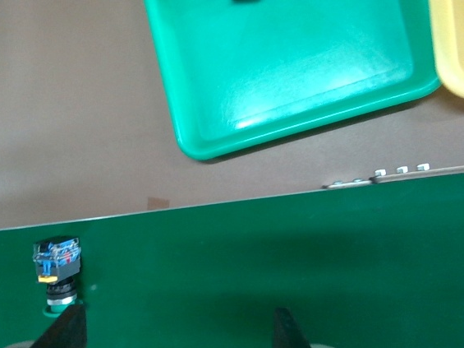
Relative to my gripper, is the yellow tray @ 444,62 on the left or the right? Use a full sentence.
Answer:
To line up with the yellow tray @ 444,62, the gripper must shift right.
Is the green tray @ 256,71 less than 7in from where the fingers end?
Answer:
No
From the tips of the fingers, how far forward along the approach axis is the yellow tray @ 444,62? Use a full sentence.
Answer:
Looking down the gripper's axis, the fingertips are behind the yellow tray @ 444,62 by 4.1in.
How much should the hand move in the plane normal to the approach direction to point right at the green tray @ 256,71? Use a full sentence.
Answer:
The sideways and vertical offset from the gripper's axis to the green tray @ 256,71 is 2.7in right and 6.8in up.
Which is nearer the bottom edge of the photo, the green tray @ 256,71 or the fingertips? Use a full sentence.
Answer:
The fingertips are closer to the bottom edge than the green tray @ 256,71.
